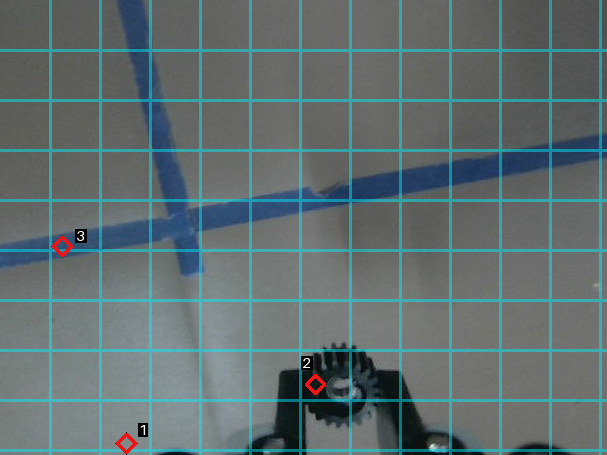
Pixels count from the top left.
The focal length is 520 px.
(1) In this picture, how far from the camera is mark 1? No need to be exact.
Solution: 9 inches
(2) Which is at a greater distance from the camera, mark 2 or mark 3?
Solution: mark 3
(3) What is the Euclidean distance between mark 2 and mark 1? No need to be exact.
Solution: 5 inches
